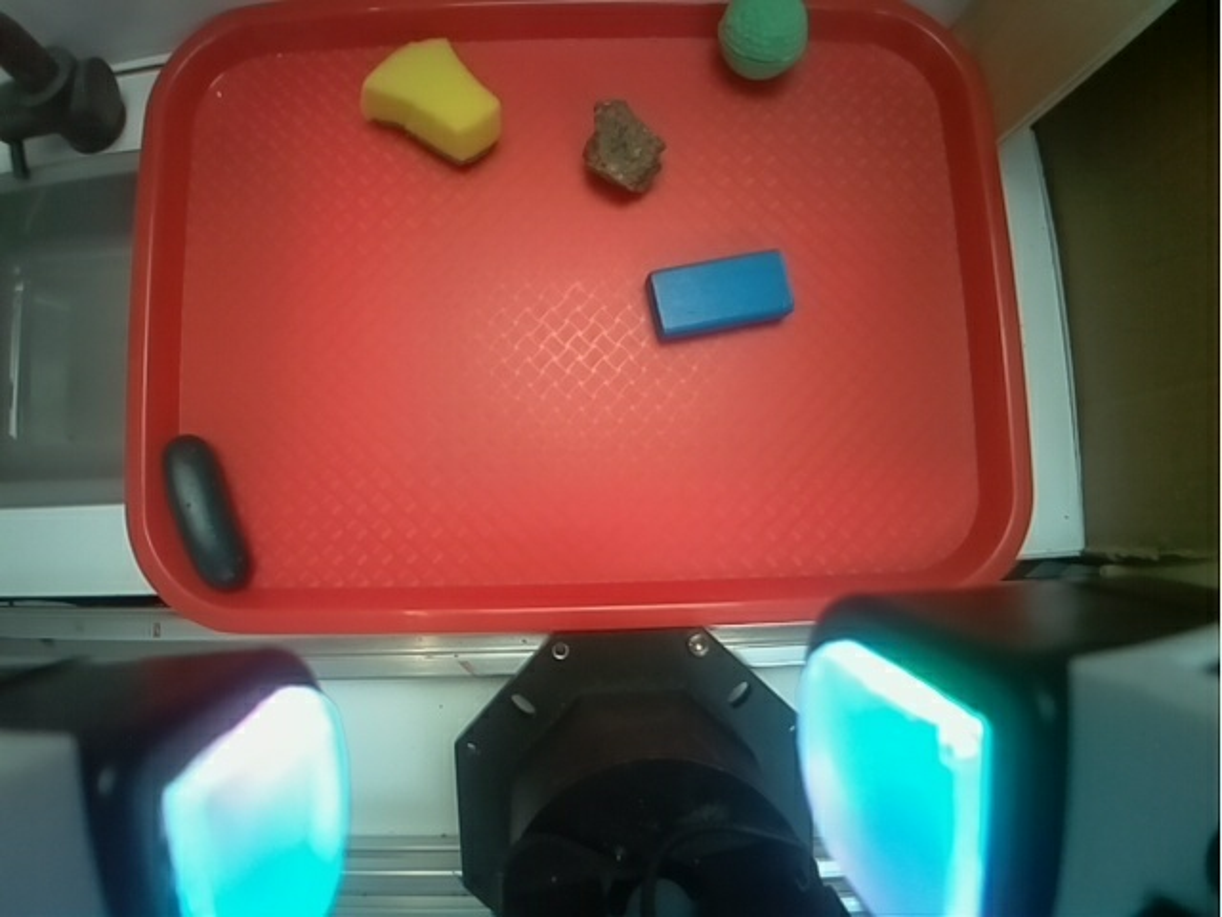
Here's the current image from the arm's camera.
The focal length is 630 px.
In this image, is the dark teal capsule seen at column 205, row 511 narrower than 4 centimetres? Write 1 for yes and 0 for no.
1
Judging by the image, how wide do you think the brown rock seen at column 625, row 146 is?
about 3.4 centimetres
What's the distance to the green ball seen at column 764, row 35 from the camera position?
about 27.3 centimetres
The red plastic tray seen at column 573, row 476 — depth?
about 28.9 centimetres
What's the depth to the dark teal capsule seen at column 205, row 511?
about 26.8 centimetres
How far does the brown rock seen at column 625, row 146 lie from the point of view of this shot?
about 28.1 centimetres
